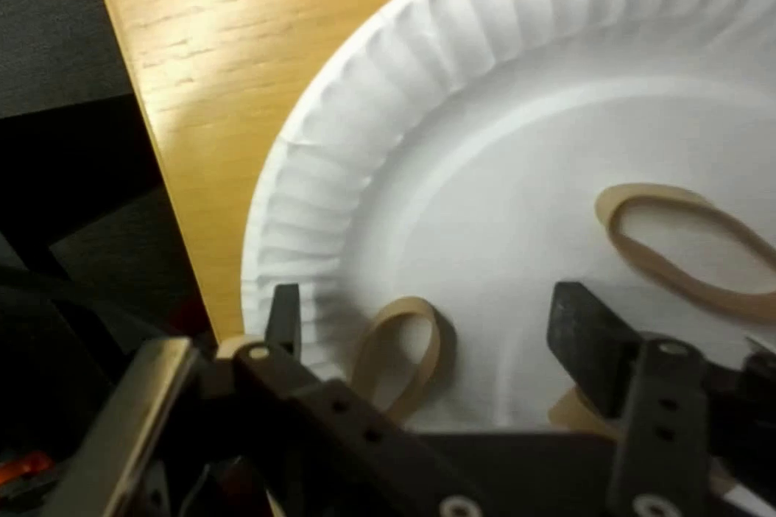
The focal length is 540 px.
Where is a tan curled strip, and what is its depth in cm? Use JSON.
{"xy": [771, 308], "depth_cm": 15.1}
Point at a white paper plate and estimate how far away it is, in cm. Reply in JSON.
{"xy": [506, 98], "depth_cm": 14.6}
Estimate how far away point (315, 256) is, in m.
0.173
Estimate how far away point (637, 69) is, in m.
0.139
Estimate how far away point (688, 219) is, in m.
0.149
